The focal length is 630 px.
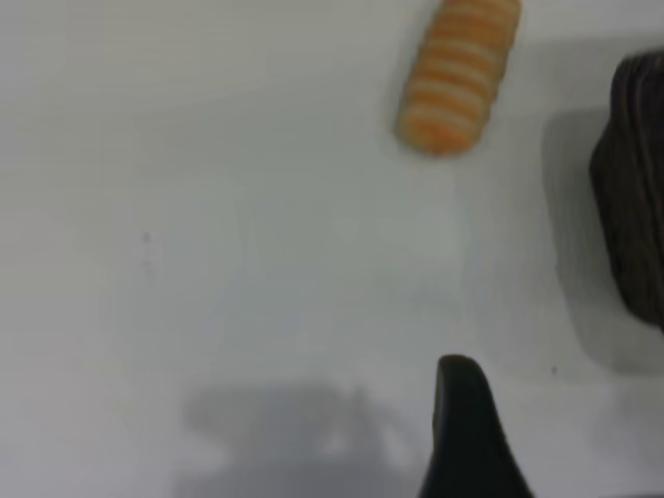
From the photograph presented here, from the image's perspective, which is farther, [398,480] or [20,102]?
[20,102]

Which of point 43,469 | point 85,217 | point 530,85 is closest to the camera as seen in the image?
point 43,469

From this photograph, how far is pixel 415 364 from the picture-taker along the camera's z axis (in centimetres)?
44.1

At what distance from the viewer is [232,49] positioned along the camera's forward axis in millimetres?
487

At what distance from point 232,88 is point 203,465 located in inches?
10.66

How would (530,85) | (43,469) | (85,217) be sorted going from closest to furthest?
1. (43,469)
2. (85,217)
3. (530,85)

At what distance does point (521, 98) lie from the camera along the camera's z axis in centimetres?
48.9

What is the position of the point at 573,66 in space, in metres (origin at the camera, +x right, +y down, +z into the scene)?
(0.181, -0.147, 0.497)

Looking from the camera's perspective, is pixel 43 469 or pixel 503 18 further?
pixel 503 18

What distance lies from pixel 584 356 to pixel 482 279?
8.7 centimetres

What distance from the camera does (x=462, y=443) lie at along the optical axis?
9.3 cm

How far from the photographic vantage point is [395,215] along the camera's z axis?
1.522ft

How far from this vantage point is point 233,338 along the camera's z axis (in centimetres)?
43.9

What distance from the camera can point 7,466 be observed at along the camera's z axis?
41.6 centimetres

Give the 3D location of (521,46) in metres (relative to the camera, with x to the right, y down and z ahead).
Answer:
(0.142, -0.164, 0.499)

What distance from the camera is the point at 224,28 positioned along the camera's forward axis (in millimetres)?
490

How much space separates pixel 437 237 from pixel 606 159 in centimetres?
12.3

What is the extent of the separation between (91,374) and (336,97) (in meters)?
0.264

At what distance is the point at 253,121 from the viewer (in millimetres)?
474

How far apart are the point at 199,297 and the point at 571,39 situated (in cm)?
34.7

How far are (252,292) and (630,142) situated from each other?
0.849 feet

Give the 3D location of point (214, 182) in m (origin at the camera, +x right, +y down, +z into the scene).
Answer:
(-0.091, -0.055, 0.463)

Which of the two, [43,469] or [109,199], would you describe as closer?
[43,469]
